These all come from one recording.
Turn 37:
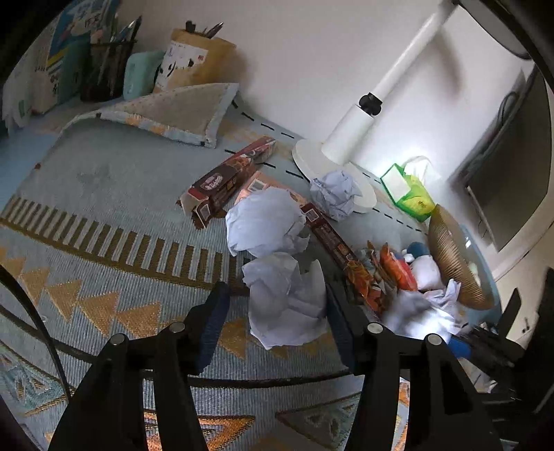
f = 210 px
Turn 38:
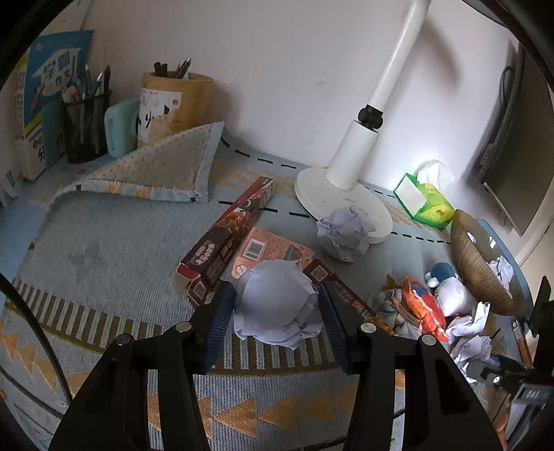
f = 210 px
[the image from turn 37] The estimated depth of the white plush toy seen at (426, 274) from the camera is 22.0 centimeters.
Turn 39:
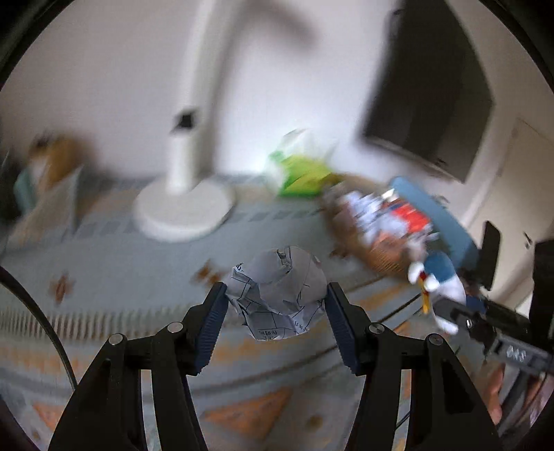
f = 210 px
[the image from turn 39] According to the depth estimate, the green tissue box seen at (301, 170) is 38.6 centimeters from the camera.
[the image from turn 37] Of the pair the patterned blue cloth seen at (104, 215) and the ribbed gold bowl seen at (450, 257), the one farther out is the ribbed gold bowl.
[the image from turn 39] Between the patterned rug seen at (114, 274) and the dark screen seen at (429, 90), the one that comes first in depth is the patterned rug.
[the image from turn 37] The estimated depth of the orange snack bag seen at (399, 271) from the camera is 19.6 centimeters.
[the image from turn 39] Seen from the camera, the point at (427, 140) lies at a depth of 44.6 centimeters.
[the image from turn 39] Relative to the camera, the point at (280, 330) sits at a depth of 10.6 centimeters.
